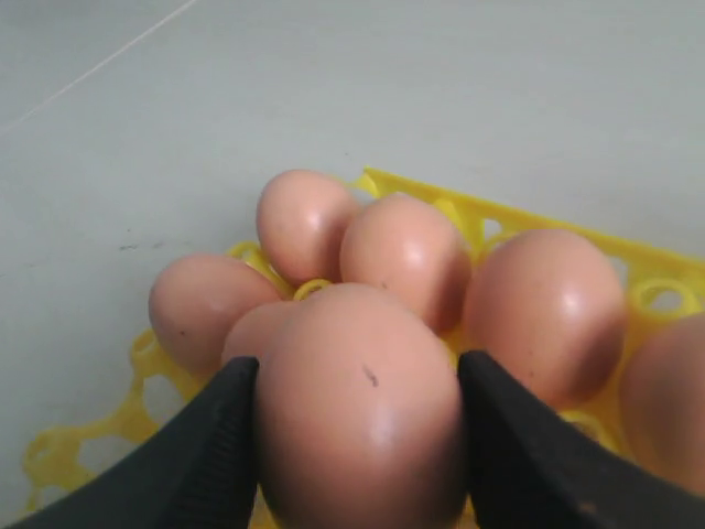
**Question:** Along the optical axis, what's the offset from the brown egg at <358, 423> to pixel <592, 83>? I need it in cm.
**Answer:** 20.7

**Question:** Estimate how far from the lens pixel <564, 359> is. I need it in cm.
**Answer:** 13.4

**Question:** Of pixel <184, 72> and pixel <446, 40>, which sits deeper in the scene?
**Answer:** pixel <184, 72>

